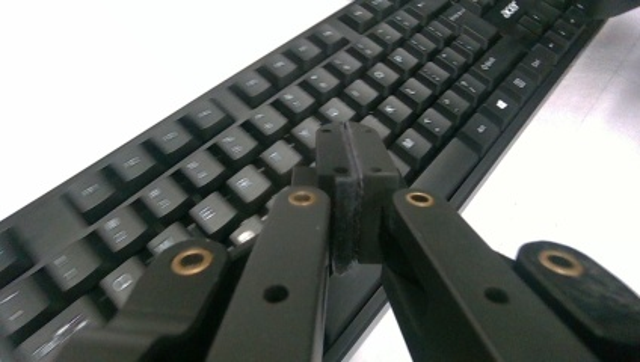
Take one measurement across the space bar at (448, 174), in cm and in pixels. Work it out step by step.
True size ≈ 1.6 cm
Edge pixels: (434, 161), (460, 184)
Size in the image = √((460 − 434)² + (184 − 161)²) = 35 px
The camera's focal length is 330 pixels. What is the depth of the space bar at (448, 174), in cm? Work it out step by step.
Depth = focal length × true size ÷ size in the image = 330 × 1.6 ÷ 35 = 15.1 cm
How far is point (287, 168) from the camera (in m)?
0.143
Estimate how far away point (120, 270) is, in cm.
11.7
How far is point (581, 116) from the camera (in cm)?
20.6
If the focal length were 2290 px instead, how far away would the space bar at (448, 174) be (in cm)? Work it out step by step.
Depth = focal length × true size ÷ size in the image = 2290 × 1.6 ÷ 35 = 104.7 cm
